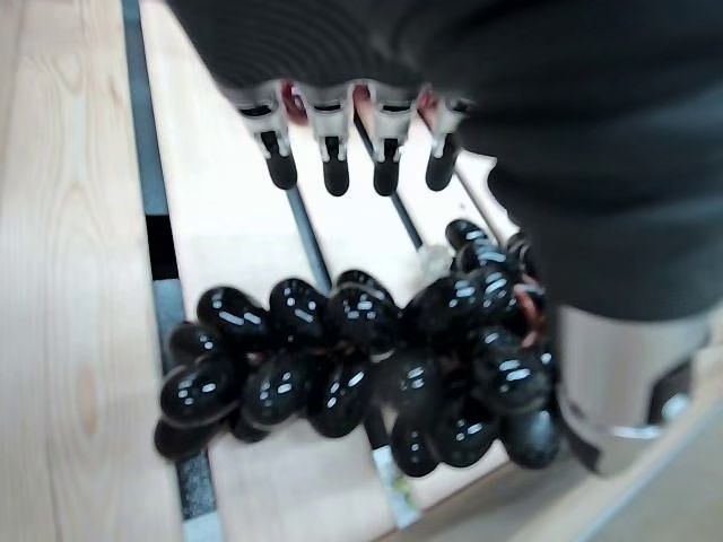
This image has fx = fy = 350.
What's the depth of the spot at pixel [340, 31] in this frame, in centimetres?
6.3 centimetres
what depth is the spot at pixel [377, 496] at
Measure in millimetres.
150 millimetres
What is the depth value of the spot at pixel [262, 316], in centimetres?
12.3 centimetres
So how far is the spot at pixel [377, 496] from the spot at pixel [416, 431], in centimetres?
5.5 centimetres
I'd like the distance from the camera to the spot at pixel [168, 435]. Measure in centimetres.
12.2 centimetres
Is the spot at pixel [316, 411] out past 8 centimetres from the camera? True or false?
true
